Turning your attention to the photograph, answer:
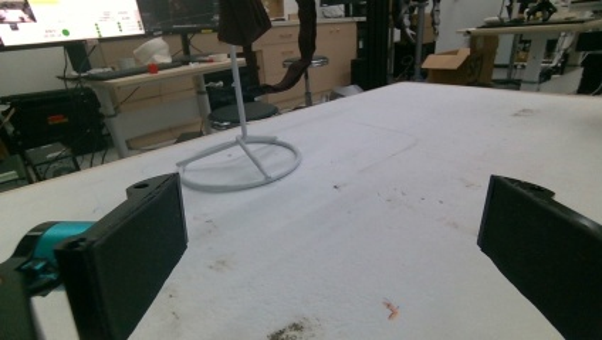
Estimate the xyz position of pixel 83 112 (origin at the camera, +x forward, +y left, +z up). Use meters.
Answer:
(2.476, 1.760, 0.461)

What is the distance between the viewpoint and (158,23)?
171.0 centimetres

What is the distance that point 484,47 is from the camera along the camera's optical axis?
2345 mm

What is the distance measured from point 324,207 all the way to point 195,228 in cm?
10.3

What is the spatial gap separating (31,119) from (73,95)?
12.82 inches

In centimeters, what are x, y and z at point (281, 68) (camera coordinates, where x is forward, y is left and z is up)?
(338.4, 19.6, 110.9)

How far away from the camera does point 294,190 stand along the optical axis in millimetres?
283

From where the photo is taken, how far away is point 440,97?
1.893ft

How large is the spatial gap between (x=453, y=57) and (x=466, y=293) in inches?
101.60

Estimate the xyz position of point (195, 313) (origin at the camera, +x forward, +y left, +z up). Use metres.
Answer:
(0.162, 0.055, -0.077)

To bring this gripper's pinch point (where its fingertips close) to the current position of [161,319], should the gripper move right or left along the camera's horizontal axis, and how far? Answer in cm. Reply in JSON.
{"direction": "left", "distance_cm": 8.3}

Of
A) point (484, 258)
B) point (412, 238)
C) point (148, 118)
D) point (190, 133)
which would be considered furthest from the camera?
point (190, 133)

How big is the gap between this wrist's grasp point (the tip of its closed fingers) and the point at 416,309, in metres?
0.09

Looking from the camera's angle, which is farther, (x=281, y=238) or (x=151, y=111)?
(x=151, y=111)

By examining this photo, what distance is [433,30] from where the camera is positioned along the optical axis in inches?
166.11

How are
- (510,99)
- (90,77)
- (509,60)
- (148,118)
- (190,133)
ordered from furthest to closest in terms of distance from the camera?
(509,60), (190,133), (148,118), (90,77), (510,99)

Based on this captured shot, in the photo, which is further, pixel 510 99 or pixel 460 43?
pixel 460 43

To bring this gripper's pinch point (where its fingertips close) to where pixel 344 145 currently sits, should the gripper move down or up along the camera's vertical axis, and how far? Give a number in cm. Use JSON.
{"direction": "up", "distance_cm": 3.7}

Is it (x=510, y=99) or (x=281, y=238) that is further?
(x=510, y=99)

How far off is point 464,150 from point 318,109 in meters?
0.27

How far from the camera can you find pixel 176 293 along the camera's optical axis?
0.17m

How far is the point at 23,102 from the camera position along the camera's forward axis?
2.23 meters

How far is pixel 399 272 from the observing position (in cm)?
18.0

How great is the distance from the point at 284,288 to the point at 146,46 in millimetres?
1859

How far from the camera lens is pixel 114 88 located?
1252 mm

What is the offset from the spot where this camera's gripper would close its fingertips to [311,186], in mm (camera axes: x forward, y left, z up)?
(176, -1, -9)

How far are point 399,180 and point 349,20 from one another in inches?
158.97
